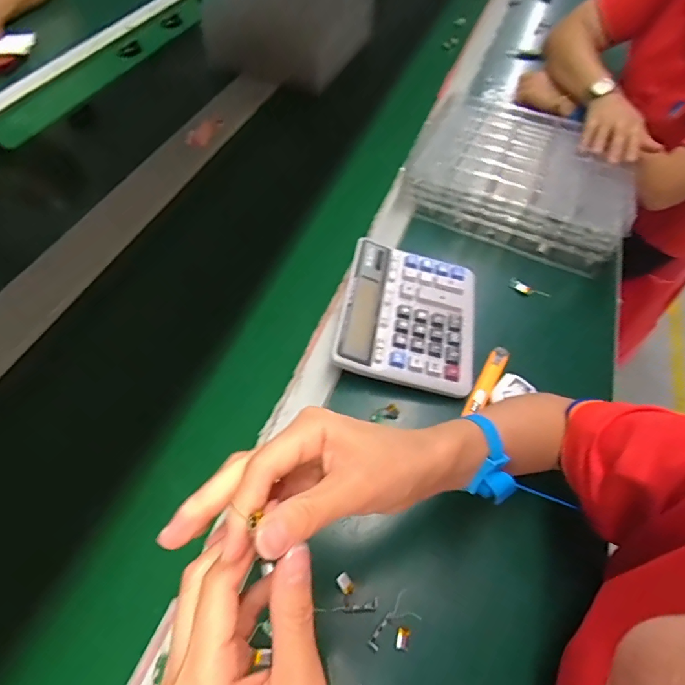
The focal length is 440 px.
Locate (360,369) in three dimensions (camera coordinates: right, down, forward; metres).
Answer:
(0.020, 0.029, 0.472)

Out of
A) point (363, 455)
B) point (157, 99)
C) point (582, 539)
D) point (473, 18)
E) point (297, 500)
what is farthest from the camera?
point (473, 18)

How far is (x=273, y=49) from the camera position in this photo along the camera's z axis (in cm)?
89.4

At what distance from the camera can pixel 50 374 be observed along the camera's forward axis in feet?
1.960

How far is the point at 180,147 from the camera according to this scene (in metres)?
0.703

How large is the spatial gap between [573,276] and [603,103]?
0.928 ft

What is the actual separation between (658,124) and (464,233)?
1.361ft

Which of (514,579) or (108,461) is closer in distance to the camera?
(514,579)

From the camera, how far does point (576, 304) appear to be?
0.625 m

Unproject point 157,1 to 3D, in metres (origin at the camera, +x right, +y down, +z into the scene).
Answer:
(-0.429, -0.792, 1.035)

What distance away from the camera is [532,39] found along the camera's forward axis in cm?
115.4

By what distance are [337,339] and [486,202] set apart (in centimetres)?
29.7

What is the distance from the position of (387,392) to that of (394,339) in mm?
61

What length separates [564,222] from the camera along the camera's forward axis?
56.4 centimetres

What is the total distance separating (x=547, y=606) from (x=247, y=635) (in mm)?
273

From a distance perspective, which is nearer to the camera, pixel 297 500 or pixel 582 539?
pixel 297 500

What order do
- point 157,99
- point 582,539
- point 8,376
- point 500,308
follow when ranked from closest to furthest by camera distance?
point 582,539 < point 8,376 < point 500,308 < point 157,99

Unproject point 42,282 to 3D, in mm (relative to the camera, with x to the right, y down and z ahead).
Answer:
(-389, -77, 574)

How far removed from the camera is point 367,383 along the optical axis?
50.6 centimetres

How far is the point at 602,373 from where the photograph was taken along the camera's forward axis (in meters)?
0.637

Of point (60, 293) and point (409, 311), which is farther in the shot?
point (60, 293)

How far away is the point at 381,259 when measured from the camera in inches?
21.76

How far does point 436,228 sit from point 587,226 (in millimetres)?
197
